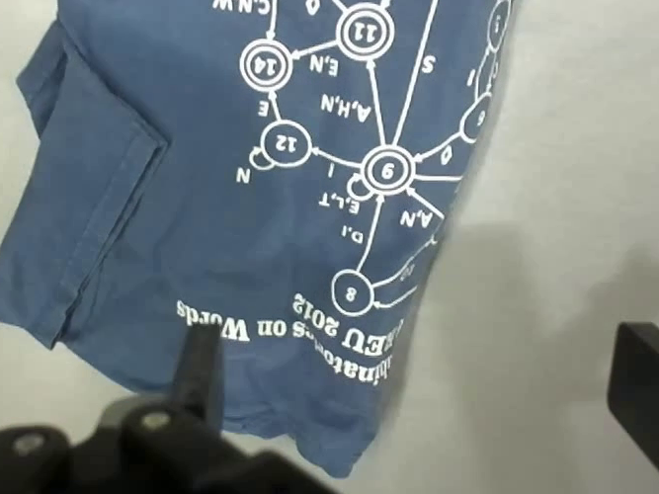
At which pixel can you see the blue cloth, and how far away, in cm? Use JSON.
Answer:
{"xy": [232, 221], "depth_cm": 42.8}

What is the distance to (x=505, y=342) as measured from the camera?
1.619ft

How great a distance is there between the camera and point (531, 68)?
409 mm

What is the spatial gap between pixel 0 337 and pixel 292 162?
264 millimetres

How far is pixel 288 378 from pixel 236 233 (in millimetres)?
113

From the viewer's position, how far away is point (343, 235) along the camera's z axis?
16.47 inches

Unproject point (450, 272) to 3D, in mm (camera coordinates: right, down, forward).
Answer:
(76, 16, 469)

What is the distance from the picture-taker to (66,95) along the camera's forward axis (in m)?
0.402

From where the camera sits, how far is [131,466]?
109mm

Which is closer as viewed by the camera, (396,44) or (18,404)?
(396,44)

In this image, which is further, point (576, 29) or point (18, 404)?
point (18, 404)

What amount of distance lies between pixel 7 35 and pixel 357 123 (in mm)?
213

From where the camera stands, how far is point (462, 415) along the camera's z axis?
52.5cm

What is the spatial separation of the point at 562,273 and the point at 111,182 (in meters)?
0.283

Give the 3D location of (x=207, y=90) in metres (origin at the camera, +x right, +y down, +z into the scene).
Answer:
(-0.068, -0.087, 0.399)

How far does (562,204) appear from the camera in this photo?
44.5 centimetres

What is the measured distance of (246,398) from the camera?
49.2cm

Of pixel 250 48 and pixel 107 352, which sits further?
pixel 107 352
